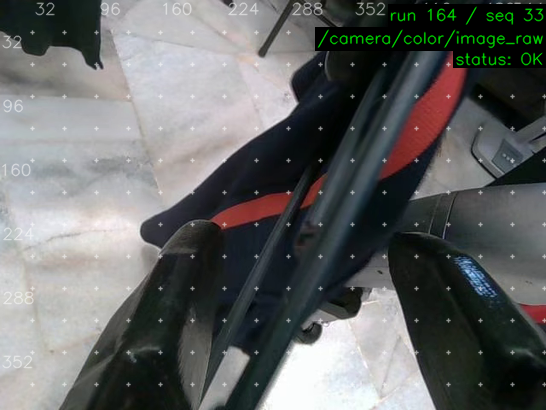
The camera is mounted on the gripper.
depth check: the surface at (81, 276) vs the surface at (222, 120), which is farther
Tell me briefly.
The surface at (222, 120), it's more distant.

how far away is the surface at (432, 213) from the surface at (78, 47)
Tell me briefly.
Roughly 76.5cm in a straight line.

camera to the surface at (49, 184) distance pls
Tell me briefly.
It's roughly 72.3cm from the lens.

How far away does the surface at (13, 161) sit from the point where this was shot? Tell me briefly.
Roughly 72.0cm.

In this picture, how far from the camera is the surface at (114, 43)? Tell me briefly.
It's 90.9cm away.

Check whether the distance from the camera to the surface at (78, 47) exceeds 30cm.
Yes.

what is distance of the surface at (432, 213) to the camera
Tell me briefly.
Around 31.5cm.

